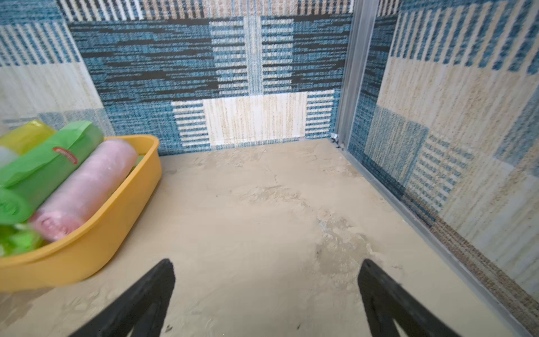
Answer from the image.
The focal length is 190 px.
Question: How far must I translate sideways so my jaws align with the pink roll @ (73, 202)?
(A) right 21 centimetres
(B) left 21 centimetres
Answer: B

Question: The shallow orange-yellow storage box @ (70, 259): nearer than 10 centimetres to the end effector's fingertips?
(A) Yes
(B) No
Answer: B

Question: What 3D move, in the hand's own frame, puts the fingertips on the green roll @ (81, 136)?
(A) left 25 centimetres, then up 1 centimetre, then forward 18 centimetres
(B) right 25 centimetres, then up 1 centimetre, then forward 18 centimetres
Answer: A

